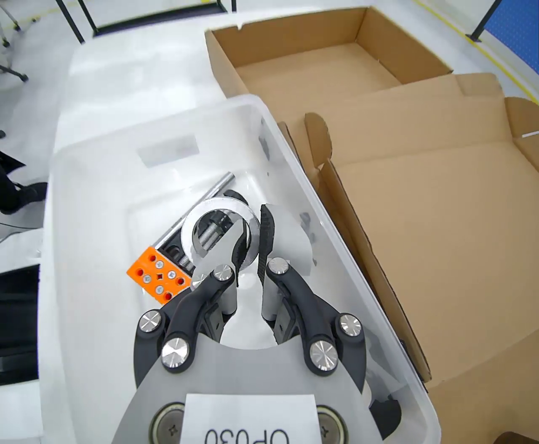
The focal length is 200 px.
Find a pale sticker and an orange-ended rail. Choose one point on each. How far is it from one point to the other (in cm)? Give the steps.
Pale sticker: pixel (168, 149), depth ≈ 21.4 cm
Orange-ended rail: pixel (157, 276), depth ≈ 18.1 cm
Difference in the image plane ≈ 12.4 cm
Depth difference = 21.4 - 18.1 = 3.3 cm
Distance = √(difference in the image plane² + depth difference²) = √(12.4² + 3.3²) = 12.8 cm
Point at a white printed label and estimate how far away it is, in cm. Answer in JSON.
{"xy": [248, 416], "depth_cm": 4.7}
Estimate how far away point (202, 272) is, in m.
0.09
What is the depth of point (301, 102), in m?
0.33
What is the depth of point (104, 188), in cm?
22.2
